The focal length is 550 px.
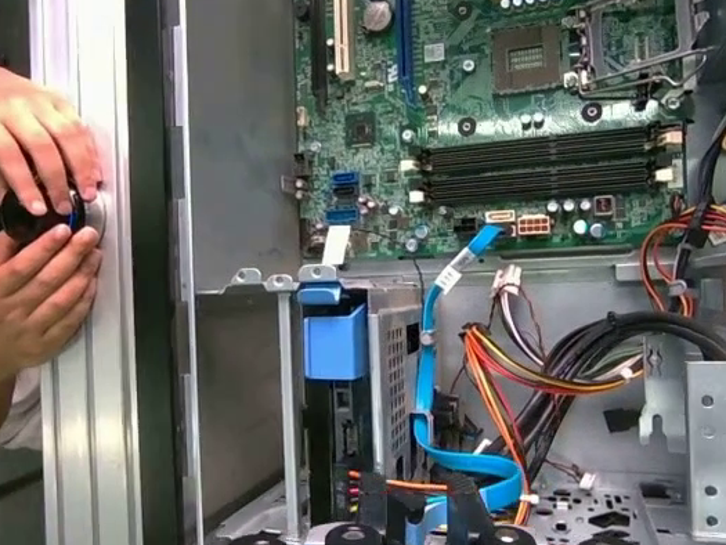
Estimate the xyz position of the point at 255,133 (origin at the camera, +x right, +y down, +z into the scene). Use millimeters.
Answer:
(-67, -87, 347)

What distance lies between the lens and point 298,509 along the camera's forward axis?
236 millimetres

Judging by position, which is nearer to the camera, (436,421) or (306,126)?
(436,421)

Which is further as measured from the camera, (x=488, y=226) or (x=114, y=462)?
(x=114, y=462)

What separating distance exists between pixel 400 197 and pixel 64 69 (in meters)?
0.338

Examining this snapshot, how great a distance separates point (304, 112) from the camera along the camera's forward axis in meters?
0.385

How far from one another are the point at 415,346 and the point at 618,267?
0.444ft

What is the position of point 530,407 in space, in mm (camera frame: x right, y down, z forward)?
(89, 72, 286)

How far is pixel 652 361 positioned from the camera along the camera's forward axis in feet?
0.897

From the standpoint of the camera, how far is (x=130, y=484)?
46.3cm

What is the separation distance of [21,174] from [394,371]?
13.52 inches

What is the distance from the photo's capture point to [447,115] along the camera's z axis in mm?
356

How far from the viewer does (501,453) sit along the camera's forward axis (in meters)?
0.278

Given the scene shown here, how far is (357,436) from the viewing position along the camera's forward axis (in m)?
0.232

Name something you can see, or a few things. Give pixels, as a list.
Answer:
- orange wires (519, 378)
- blue ribbon cable (425, 378)

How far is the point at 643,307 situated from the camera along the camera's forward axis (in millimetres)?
324

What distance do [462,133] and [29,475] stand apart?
5.084 ft

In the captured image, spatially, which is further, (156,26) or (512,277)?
(512,277)
